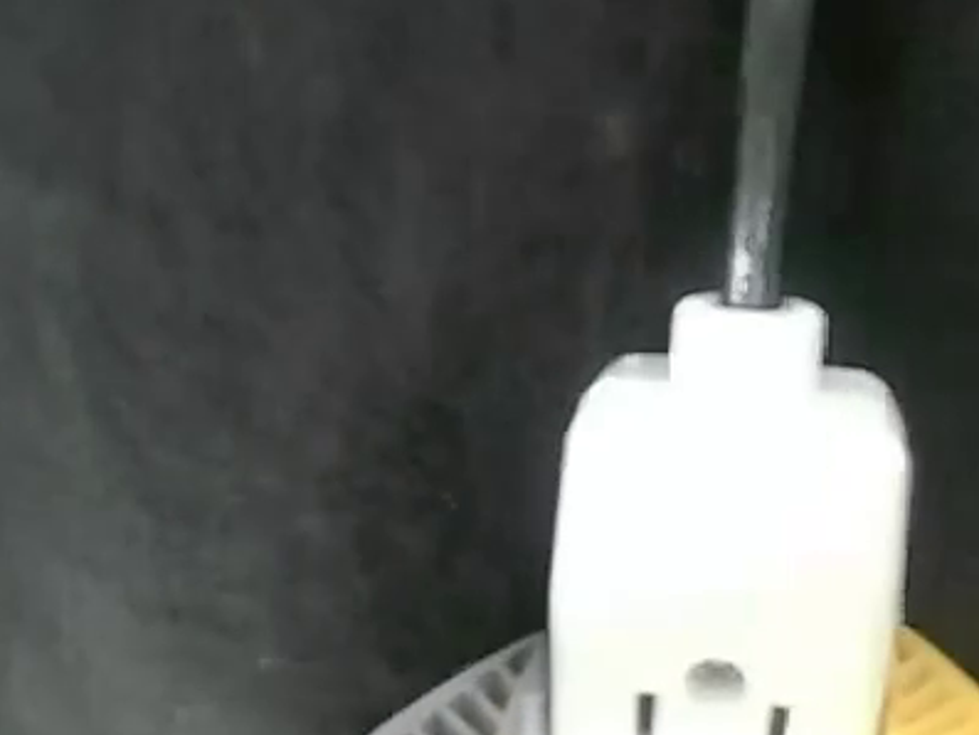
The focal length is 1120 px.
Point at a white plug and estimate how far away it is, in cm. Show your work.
Pixel: (726, 595)
Edges: (553, 576), (902, 611)
Size in the image = sqrt((902 - 553)^2 + (611 - 576)^2) = 351 px
Actual size: about 3.3 cm
Depth = focal length * actual size / size in the image = 1120 * 3.3 / 351 = 10.5 cm
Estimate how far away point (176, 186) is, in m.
0.125
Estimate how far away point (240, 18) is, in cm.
11.8
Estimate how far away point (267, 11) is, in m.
0.117
